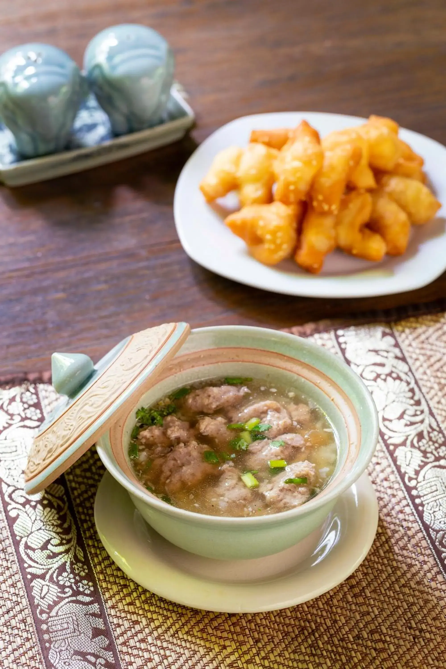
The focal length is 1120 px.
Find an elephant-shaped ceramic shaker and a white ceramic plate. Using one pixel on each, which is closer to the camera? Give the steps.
Elephant-shaped ceramic shaker: pixel (130, 75), depth ≈ 82.1 cm
White ceramic plate: pixel (238, 576), depth ≈ 54.7 cm
Compare the depths: 54.7 < 82.1
Closer: white ceramic plate
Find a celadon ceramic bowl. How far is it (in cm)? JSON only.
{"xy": [275, 370], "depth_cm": 59.4}
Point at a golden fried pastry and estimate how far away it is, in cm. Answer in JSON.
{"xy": [297, 164], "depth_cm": 72.4}
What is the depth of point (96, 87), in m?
0.838
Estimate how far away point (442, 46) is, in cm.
101.3
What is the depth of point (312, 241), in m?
0.734
